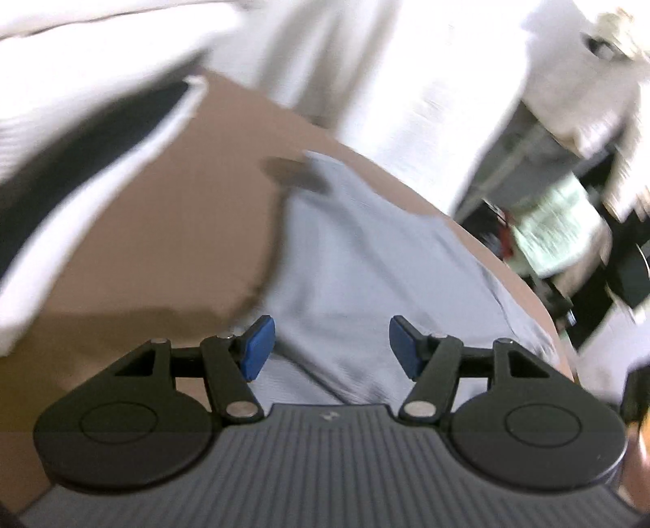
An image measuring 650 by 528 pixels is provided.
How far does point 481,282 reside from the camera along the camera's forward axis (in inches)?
20.72

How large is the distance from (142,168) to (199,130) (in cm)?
12.1

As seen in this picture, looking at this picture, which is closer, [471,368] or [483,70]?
[471,368]

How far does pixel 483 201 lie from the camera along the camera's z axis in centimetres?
102.1

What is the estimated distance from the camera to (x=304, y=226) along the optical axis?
0.297m

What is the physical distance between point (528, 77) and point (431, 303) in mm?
1100

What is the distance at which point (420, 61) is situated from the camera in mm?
619

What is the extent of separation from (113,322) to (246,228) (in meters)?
0.153

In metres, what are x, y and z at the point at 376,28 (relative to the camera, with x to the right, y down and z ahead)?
(0.107, -0.543, 0.565)

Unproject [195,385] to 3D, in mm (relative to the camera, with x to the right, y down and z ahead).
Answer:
(-79, 75, 149)

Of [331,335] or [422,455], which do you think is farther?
[331,335]

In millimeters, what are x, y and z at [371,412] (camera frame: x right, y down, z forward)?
(9, 36, 62)

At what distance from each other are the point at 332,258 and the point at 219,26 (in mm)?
264

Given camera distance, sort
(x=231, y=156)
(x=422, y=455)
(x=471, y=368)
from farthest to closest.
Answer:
(x=231, y=156), (x=471, y=368), (x=422, y=455)

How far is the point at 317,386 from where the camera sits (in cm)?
19.8

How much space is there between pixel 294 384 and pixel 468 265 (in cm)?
44.6

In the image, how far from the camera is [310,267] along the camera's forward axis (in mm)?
268

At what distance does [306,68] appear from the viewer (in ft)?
2.142

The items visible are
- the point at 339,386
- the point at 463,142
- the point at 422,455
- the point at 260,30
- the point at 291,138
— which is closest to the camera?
the point at 422,455

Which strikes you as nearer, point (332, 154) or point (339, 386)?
point (339, 386)

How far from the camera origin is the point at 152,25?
126 millimetres

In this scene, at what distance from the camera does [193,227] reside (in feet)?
0.775

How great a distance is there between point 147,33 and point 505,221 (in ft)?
4.153
